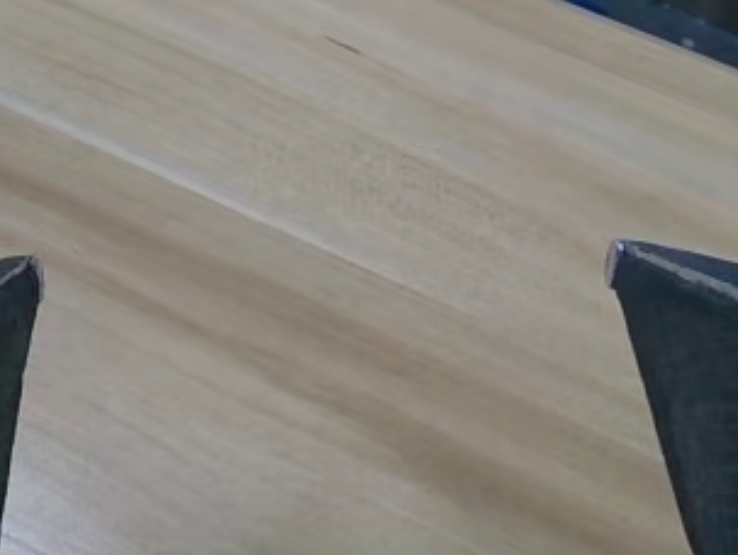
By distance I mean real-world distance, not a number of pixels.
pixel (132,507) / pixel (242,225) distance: 3 inches
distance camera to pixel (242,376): 9 inches
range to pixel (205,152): 10 inches
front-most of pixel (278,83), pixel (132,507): pixel (132,507)
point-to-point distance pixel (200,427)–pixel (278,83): 4 inches
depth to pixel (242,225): 10 inches
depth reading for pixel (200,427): 9 inches
